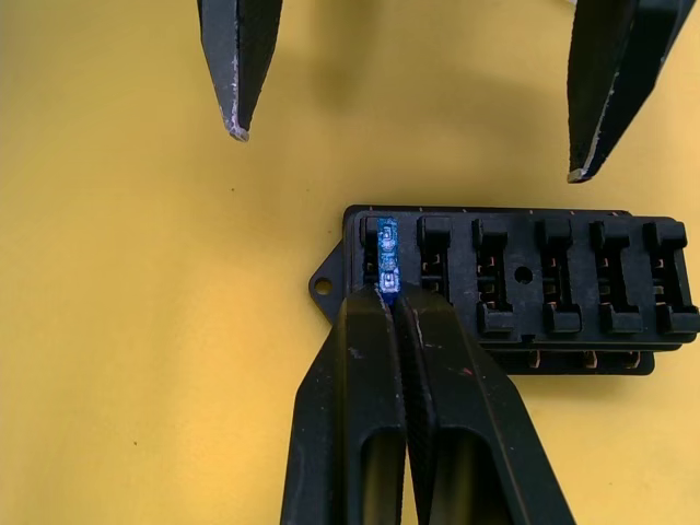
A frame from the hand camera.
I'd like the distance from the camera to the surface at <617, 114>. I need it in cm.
8.8 cm

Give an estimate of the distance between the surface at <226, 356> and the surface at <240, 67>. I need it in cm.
7.4 cm

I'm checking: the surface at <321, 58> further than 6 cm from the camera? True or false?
true

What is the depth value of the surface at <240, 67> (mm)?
88 mm

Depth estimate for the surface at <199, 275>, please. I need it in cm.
12.1 cm

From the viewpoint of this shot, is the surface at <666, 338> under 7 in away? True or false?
true

